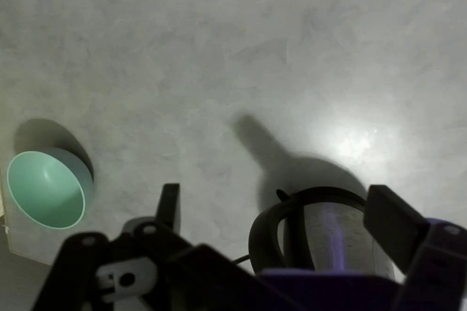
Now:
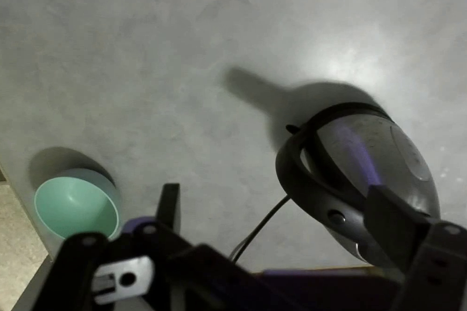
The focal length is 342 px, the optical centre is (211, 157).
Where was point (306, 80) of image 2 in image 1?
[312, 153]
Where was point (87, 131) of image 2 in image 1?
[87, 118]
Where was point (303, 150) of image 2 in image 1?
[283, 220]
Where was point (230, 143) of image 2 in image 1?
[218, 183]
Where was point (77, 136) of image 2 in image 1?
[75, 119]
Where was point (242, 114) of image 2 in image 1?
[240, 160]
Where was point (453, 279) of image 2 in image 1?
on the gripper
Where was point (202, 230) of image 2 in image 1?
hidden
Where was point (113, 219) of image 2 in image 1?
[78, 210]
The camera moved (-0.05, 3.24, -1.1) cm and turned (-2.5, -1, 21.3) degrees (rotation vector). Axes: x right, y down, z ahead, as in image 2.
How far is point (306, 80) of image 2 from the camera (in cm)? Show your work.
Same point in image 1: (312, 153)
Lens distortion: small
Corrected for the turn = (312, 153) rotated by (2.5, 1, -21.3) degrees = (308, 100)
Shift in y = 100 - 80 = 20 px
Pixels from centre = 100 - 157 = -57 px
Depth = (focal length × move down - pixels from centre × move ahead) / shift = (342 × 3.24 - (-57) × (-1.1)) / 20 = (1108.08 - 62.7) / 20 = 1045.38 / 20 = 52.3 cm
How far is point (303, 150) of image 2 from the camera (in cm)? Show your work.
Same point in image 1: (283, 220)
Lens distortion: small
Corrected for the turn = (283, 220) rotated by (2.5, 1, -21.3) degrees = (304, 174)
Shift in y = 174 - 150 = 24 px
Pixels from centre = 174 - 157 = 17 px
Depth = (focal length × move down - pixels from centre × move ahead) / shift = (342 × 3.24 - 17 × (-1.1)) / 24 = (1108.08 - (-18.7)) / 24 = 1126.78 / 24 = 46.9 cm
